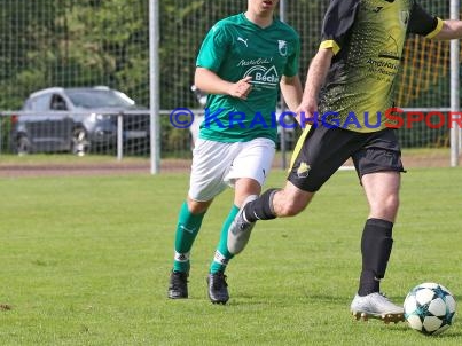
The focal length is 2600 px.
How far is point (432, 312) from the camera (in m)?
12.359
